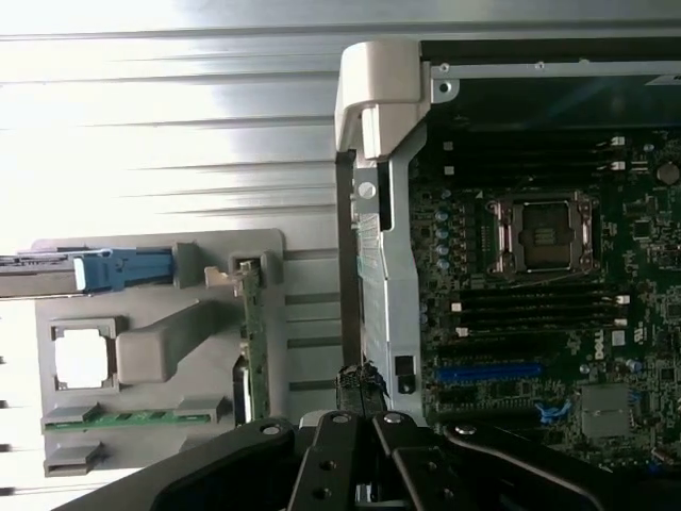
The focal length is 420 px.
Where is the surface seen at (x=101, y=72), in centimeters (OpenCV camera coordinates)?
(-21.1, -16.6, 36.7)

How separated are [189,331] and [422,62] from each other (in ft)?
0.743

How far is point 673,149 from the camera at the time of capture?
0.369 meters

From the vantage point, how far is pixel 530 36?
14.64 inches

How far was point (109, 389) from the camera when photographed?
1.169 ft

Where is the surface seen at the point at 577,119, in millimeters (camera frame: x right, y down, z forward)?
(193, -114, 337)

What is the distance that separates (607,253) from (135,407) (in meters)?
0.442

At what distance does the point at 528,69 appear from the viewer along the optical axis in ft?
0.700

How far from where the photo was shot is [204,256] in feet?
1.214

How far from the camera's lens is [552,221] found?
364 millimetres

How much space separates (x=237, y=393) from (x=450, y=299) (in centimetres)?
18.6

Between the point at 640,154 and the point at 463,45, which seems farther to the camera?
the point at 640,154

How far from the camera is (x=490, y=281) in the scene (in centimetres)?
36.5

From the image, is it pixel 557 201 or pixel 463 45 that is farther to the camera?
pixel 557 201

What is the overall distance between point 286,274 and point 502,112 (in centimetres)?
22.0

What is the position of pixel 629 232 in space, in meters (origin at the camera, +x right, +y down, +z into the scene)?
(0.259, -0.025, 0.371)

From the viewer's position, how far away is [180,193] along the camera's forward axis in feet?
1.223

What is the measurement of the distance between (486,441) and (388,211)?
0.148 meters

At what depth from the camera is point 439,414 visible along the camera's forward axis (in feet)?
1.211

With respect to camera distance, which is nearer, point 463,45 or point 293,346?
point 463,45

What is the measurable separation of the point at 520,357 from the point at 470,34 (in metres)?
0.291
